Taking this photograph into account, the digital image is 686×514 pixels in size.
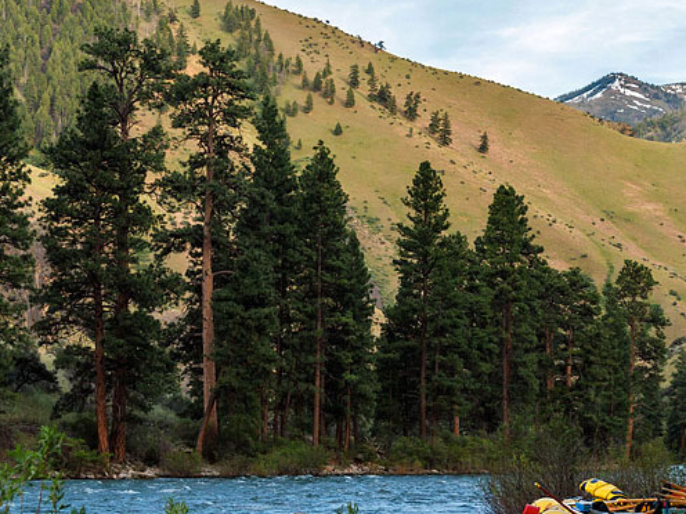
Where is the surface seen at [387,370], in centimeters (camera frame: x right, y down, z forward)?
(312, 800, 6145)

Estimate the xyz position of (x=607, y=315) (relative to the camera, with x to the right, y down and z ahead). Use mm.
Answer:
(22182, 4918, 73987)

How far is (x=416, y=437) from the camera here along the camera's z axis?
181 feet

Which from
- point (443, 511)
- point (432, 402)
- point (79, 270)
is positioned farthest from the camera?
point (432, 402)

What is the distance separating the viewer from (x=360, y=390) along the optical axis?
51.0 metres

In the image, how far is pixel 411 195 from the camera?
5761 centimetres

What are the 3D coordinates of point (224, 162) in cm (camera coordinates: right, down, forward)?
(-568, -454, 4159)

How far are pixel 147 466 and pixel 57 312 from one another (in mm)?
7761

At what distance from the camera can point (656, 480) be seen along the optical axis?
87.7ft

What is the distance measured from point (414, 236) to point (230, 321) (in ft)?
60.0

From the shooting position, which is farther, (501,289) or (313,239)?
(501,289)

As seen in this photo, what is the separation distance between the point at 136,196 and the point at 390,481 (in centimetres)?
1770

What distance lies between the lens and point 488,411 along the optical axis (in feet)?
218

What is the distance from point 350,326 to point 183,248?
13411mm

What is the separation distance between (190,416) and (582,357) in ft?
102

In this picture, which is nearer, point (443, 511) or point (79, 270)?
point (443, 511)

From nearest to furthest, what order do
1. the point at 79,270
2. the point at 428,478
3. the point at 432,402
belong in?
the point at 79,270 → the point at 428,478 → the point at 432,402

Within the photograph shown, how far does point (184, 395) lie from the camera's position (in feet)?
189

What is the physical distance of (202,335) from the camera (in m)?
43.1

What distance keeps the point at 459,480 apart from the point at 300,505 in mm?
20980

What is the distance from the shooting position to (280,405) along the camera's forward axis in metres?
51.7

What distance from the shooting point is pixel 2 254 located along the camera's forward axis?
1404 inches

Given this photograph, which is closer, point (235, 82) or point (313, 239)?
point (235, 82)
